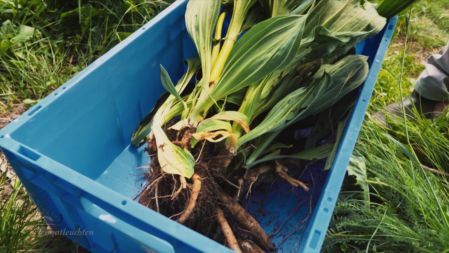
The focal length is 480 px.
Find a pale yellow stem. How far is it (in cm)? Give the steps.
Position in the image: (217, 39)
Edge pixels: (212, 66), (223, 12)
Span in the image = sqrt((223 - 212)^2 + (66 - 12)^2) = 55 px
True span ≈ 8.5 cm
Depth = focal length * true span / span in the image = 480 * 8.5 / 55 = 74.2 cm
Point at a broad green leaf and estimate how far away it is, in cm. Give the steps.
Position in the image: (314, 95)
Edge pixels: (238, 143), (366, 61)
Span in the image = sqrt((366 - 238)^2 + (143 - 61)^2) = 152 px
True span ≈ 20.4 cm
Depth = focal length * true span / span in the image = 480 * 20.4 / 152 = 64.4 cm
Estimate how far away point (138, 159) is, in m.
0.765
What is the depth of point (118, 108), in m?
0.721
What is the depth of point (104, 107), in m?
0.690
